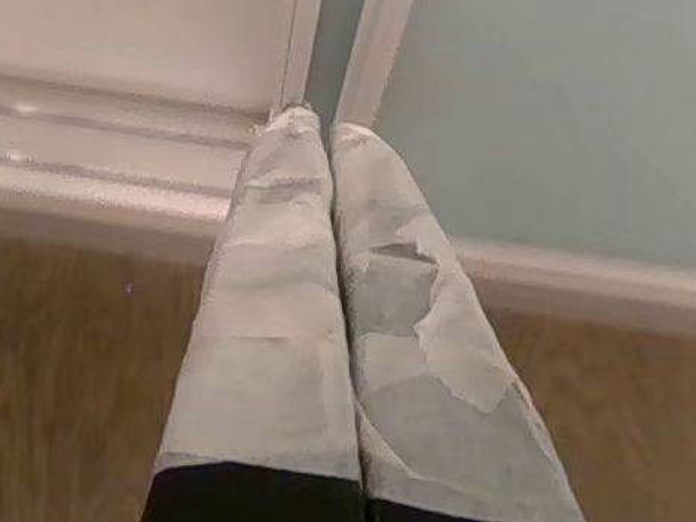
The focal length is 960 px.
Q1. how far is the point at (634, 360) from the point at (101, 268) in real life
a) 40.6 centimeters
b) 192.1 centimeters
c) 88.3 centimeters
d) 417.8 centimeters
A1. a

Q2. Work out how far the point at (48, 381) is from the point at (204, 46).
a) 144.7 centimeters
b) 27.0 centimeters
c) 47.3 centimeters
d) 82.7 centimeters
A2. b

Q3. Does the gap between the lens and the point at (603, 390) exceed 200 centimeters?
a) No
b) Yes
A3. a

Q4. Depth to the point at (101, 268), please.
a) 260.8 centimeters
b) 71.4 centimeters
c) 498.5 centimeters
d) 136.5 centimeters
A4. b

Q5. The point at (48, 381) — depth?
a) 47.7 centimeters
b) 33.6 centimeters
c) 67.7 centimeters
A5. c

